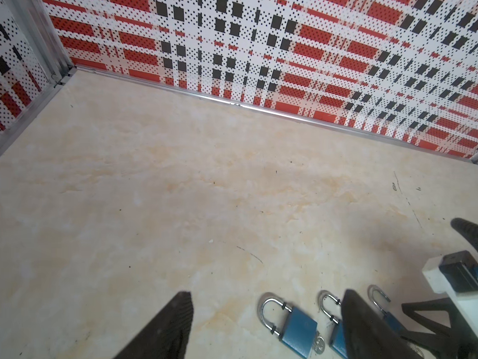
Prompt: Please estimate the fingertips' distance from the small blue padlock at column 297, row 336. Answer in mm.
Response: 232mm

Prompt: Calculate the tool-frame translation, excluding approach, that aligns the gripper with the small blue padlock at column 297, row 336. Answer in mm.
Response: 44mm to the right and 204mm down

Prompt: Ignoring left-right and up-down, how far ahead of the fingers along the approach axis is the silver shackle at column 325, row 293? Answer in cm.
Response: 16cm

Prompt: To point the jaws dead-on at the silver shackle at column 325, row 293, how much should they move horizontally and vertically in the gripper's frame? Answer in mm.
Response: 96mm to the right and 204mm down

